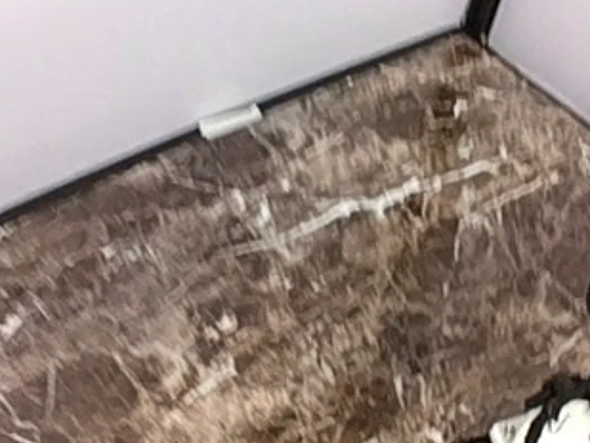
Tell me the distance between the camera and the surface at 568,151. 62.7 cm
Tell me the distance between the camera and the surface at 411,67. 69.0 cm
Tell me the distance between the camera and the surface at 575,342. 47.6 cm
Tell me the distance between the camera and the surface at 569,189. 59.0 cm
